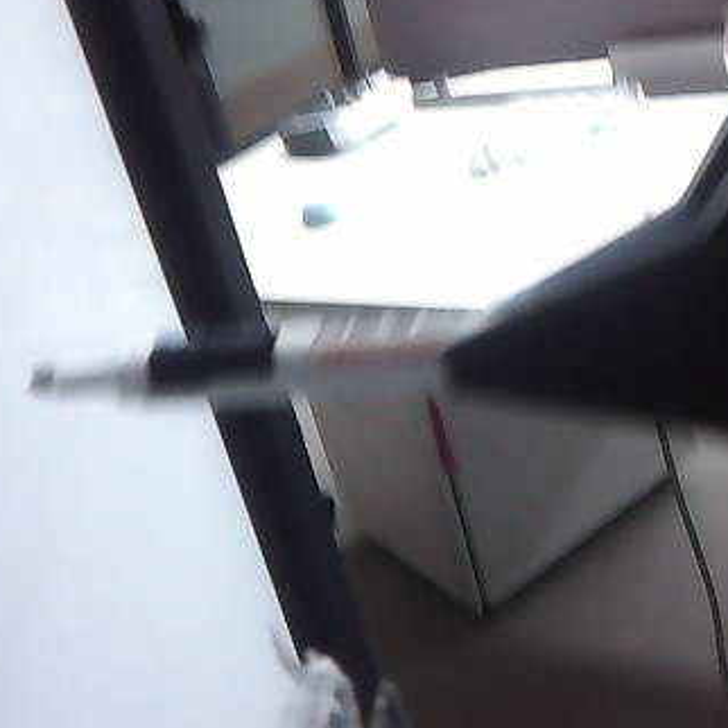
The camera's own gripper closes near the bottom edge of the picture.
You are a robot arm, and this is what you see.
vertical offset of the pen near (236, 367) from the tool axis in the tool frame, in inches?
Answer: Down by 1.4 inches
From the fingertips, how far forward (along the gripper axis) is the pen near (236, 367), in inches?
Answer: 4.7 inches
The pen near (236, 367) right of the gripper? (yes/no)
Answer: No
